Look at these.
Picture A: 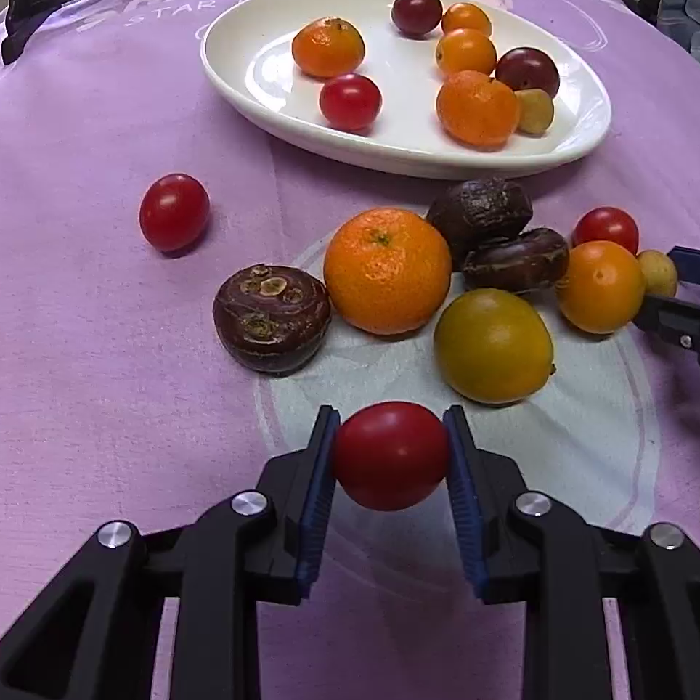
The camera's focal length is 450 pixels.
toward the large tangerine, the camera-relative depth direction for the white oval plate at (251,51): closer
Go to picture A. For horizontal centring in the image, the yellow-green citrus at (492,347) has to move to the left.
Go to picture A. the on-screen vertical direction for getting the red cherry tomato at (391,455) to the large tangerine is up
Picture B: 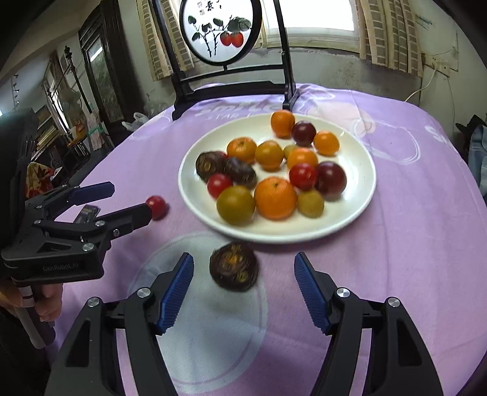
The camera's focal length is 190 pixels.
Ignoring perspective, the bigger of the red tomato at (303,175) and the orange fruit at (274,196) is the orange fruit.
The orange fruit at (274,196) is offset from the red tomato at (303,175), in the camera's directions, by 3cm to the left, 2cm down and 0cm back.
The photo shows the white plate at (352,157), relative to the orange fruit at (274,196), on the right.
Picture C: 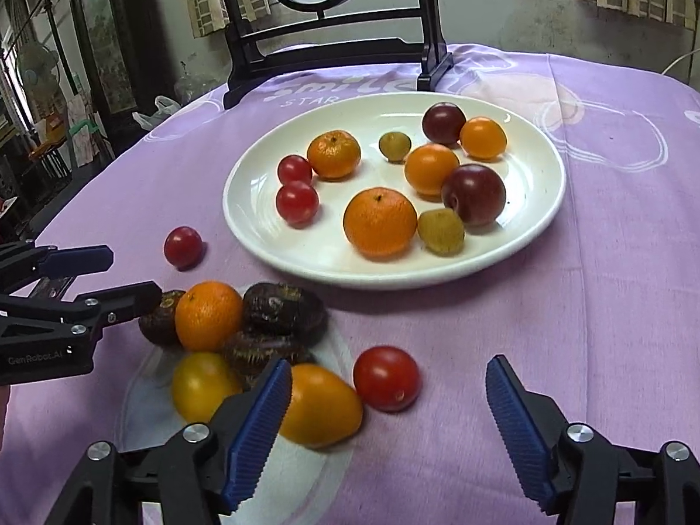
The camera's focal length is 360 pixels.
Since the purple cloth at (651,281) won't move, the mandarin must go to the right in the image to meet it.
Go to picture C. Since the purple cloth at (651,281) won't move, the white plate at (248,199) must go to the right in the image to meet it.
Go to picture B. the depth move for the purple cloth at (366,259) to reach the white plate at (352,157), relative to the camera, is farther
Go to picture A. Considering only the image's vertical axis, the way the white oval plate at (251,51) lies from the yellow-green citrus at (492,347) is up.
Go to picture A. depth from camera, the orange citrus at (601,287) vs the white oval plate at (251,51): closer
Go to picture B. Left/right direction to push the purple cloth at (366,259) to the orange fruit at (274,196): left.
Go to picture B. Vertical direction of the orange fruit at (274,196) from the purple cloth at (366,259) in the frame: up
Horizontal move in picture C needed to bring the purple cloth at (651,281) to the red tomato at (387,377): left.
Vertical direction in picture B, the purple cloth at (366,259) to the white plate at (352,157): up.
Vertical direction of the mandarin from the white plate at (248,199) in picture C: down
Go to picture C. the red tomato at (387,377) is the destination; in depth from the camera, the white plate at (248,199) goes closer
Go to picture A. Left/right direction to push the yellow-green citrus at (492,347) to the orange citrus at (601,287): right.
